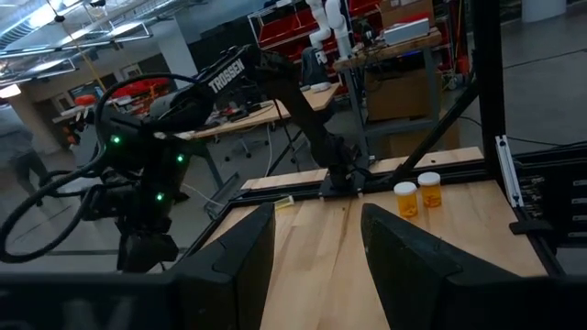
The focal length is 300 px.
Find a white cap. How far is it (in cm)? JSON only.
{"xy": [404, 188], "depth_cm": 65.5}
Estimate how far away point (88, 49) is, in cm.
496.5
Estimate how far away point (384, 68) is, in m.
2.45
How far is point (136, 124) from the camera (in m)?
0.37
